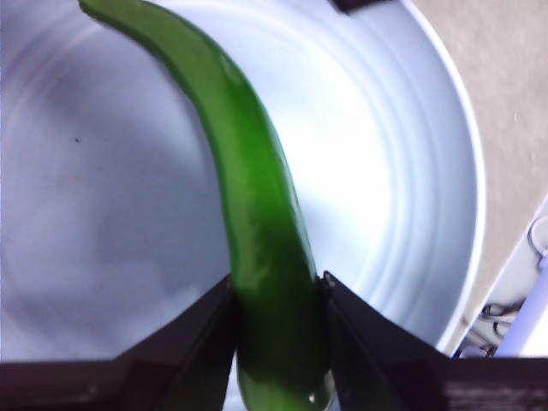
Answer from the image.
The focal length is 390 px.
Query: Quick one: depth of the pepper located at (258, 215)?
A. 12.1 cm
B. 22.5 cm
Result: A
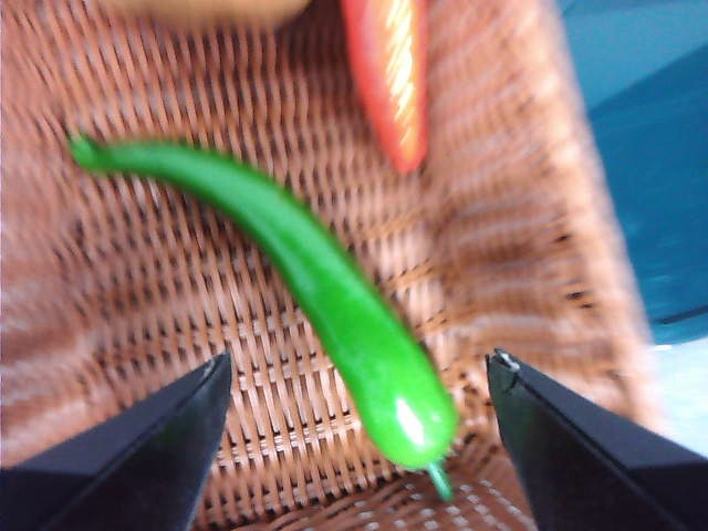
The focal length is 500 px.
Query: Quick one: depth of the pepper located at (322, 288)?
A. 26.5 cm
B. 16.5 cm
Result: B
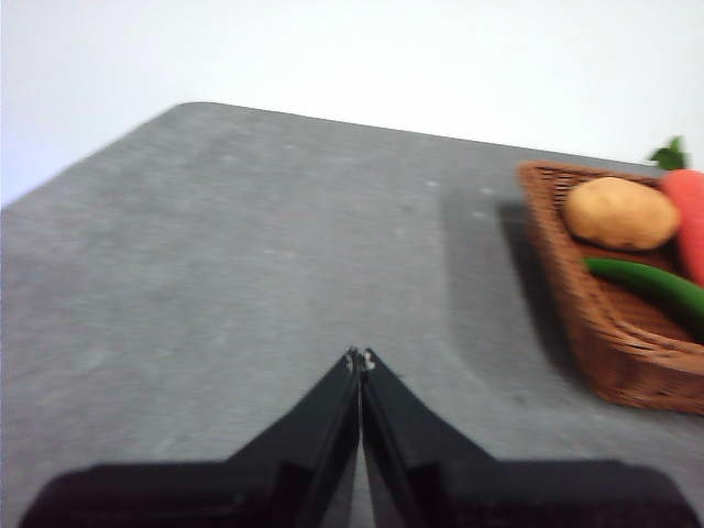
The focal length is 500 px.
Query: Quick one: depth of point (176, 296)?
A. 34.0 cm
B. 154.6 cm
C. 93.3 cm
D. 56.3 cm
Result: A
